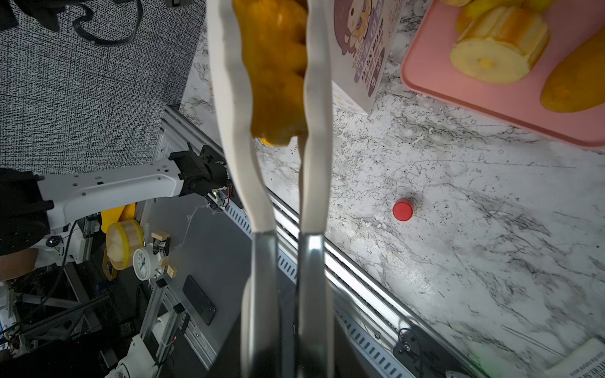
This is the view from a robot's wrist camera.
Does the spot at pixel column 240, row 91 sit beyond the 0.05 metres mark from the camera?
Yep
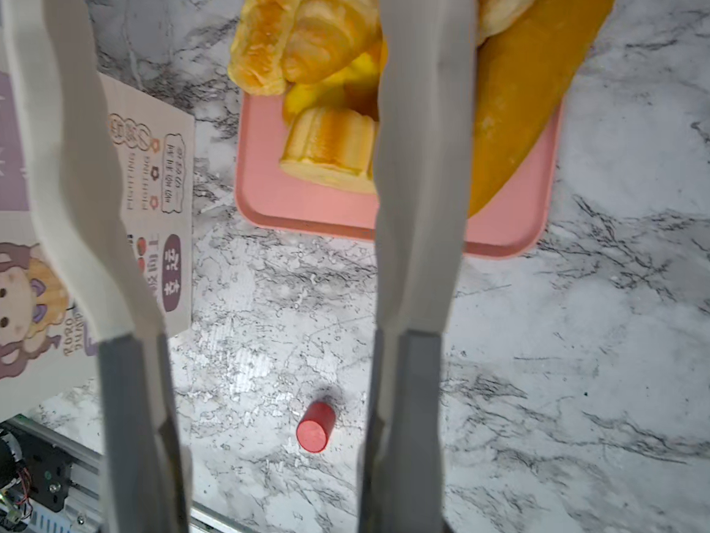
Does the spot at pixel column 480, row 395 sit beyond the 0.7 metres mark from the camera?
Nope
